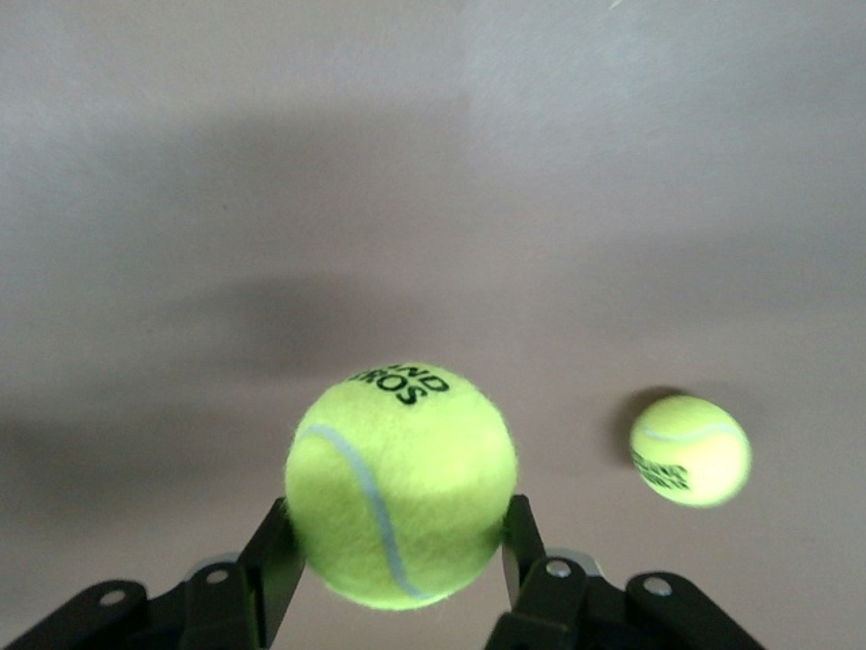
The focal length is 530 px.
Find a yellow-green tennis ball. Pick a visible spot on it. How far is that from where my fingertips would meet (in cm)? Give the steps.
Where the fingertips would meet: at (401, 518), depth ≈ 16.4 cm
Yellow-green tennis ball: at (690, 447), depth ≈ 30.9 cm
Forward = object depth - fingertip depth = 30.9 - 16.4 = 14.5 cm
Right of the fingertips ≈ 16.2 cm
Down from the fingertips ≈ 1.2 cm
Total distance = sqrt(forward^2 + right^2 + down^2) = sqrt(14.5^2 + 16.2^2 + 1.2^2) = 21.8 cm
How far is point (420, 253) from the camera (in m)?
0.310
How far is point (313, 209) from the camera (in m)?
0.298
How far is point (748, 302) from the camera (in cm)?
32.9
